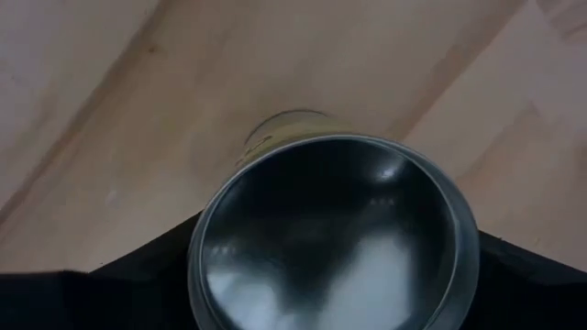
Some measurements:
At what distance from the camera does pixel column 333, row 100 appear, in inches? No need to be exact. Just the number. 6
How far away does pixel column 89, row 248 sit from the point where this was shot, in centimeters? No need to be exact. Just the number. 16
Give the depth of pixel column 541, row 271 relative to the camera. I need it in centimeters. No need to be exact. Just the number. 6
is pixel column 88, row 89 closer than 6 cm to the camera No
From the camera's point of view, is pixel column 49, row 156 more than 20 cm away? No
